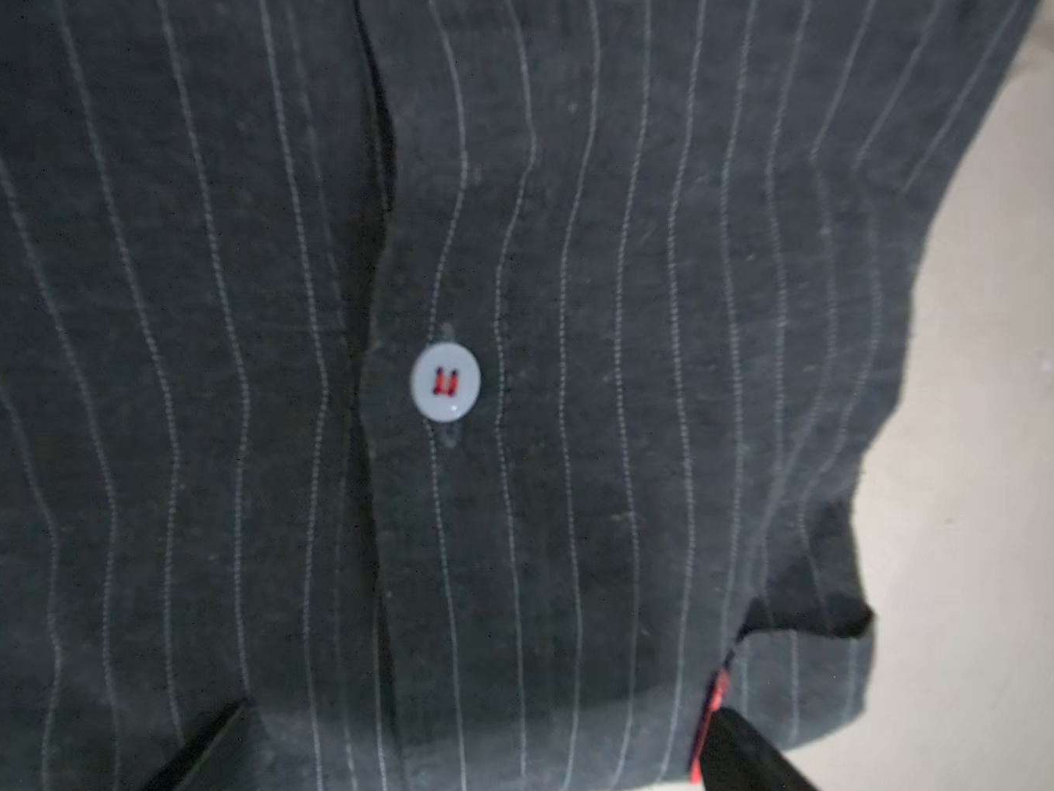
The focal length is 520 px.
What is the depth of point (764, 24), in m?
0.088
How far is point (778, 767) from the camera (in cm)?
7.8
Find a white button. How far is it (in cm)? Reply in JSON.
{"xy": [444, 374], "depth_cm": 9.9}
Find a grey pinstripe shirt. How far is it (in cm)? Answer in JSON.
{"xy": [132, 222], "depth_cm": 8.3}
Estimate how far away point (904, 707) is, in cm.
18.7
